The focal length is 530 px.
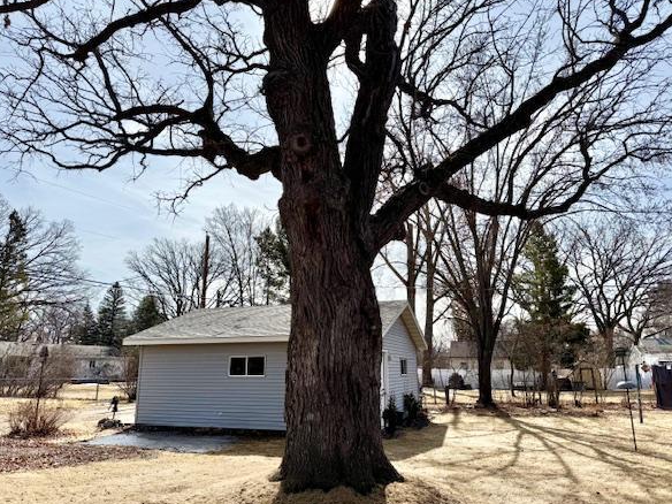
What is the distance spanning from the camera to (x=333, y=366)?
4895mm

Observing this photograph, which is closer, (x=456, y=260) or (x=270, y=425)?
(x=270, y=425)

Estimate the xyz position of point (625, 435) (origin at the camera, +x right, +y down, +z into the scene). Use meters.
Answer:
(7.15, 4.53, 13.27)

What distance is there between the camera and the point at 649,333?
41916 millimetres

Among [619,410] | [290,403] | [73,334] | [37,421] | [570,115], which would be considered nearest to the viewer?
[290,403]

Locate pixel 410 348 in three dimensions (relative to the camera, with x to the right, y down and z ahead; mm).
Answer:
(2677, 3472, 19166)

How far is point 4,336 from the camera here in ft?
147

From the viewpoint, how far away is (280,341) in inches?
548

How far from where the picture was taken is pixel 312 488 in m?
4.69

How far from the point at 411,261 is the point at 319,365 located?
24782mm

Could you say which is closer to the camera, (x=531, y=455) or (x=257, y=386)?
(x=531, y=455)

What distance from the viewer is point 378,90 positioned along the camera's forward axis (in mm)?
5670

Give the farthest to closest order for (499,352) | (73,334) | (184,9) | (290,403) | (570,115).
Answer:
(73,334) → (499,352) → (570,115) → (184,9) → (290,403)

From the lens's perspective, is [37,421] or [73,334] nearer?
[37,421]

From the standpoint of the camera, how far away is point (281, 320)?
1553 centimetres

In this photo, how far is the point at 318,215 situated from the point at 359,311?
100 cm

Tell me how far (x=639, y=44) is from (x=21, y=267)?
32352mm

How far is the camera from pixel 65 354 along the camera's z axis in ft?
93.7

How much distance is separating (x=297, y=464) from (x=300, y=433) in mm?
275

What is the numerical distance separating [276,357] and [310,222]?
9.77 m

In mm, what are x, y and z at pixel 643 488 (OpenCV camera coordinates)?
(4240, 3258, 7418)

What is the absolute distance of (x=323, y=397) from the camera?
4859 mm

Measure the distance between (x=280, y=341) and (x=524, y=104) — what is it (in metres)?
9.60
